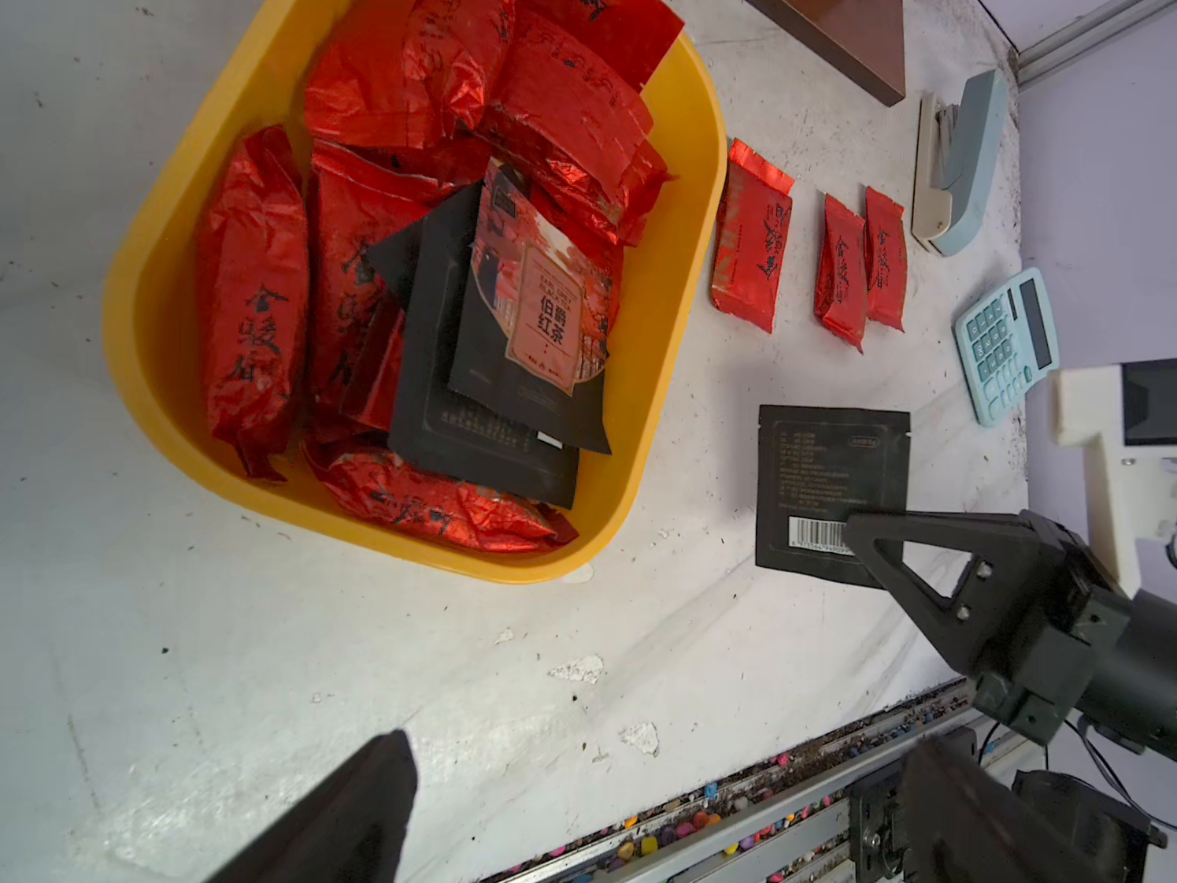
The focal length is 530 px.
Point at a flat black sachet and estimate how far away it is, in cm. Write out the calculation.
Location: (832, 466)
Opposite edges: (828, 580), (835, 408)
Apparent span = √((835 - 828)² + (580 - 408)²) = 172 px
Real span ≈ 8.7 cm
Distance from the camera = focal length · real span / apparent span = 530 · 8.7 / 172 = 26.8 cm
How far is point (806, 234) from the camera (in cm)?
40.4
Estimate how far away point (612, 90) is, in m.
0.233
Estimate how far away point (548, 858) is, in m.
0.272
